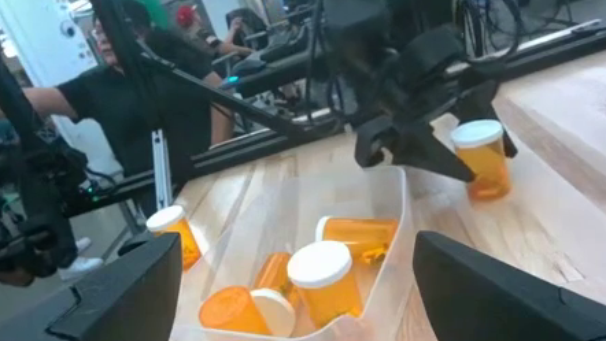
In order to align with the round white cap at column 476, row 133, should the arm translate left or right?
Right.
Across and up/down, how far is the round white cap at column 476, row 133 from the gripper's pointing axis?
18.6 cm to the right, then 5.1 cm down.
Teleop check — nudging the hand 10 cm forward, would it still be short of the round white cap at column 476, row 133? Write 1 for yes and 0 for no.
1
